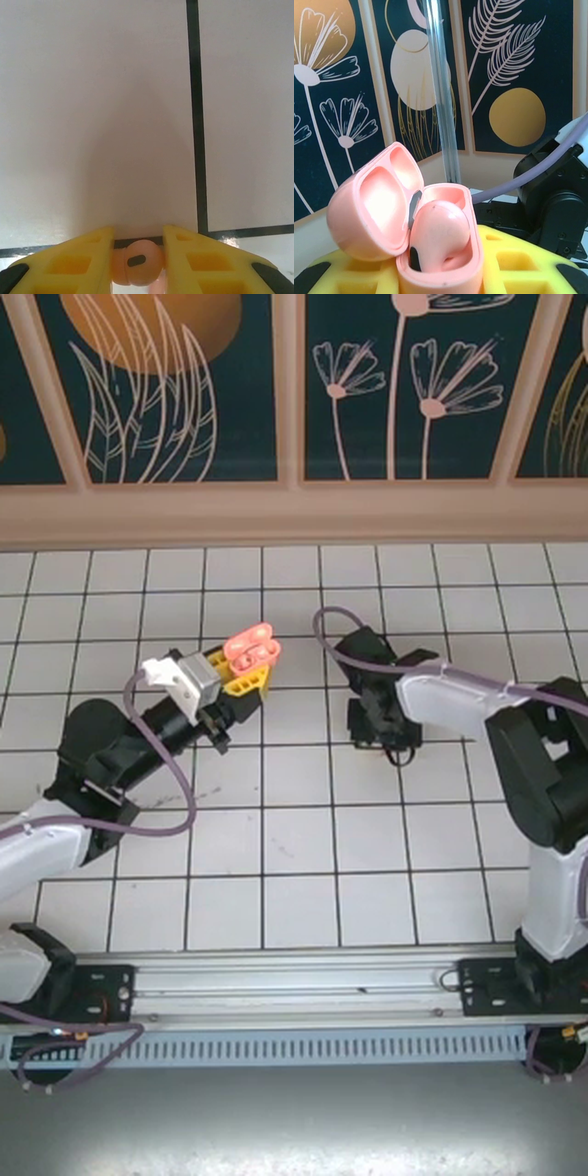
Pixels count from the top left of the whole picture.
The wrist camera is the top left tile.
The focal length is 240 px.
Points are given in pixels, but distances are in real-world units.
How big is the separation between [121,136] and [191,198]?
35mm

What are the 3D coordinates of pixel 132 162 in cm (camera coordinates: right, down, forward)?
(-0.5, 0.6, 8.9)

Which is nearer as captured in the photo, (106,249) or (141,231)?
(106,249)

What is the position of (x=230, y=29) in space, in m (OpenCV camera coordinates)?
(0.028, -0.039, 0.083)

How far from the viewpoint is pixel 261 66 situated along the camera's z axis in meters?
0.085

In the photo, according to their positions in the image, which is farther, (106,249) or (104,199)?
(104,199)

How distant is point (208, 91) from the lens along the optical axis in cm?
8.6

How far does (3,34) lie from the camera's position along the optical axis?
0.258 feet

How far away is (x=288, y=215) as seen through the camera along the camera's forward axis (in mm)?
96

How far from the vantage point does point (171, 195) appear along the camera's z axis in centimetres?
9.2

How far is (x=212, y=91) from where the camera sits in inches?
3.39

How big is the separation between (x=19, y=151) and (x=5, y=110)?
0.015 m

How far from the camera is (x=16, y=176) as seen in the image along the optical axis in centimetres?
8.8

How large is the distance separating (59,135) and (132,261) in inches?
2.05

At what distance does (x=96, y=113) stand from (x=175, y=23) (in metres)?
0.040

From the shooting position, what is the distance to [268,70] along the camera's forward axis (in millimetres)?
86
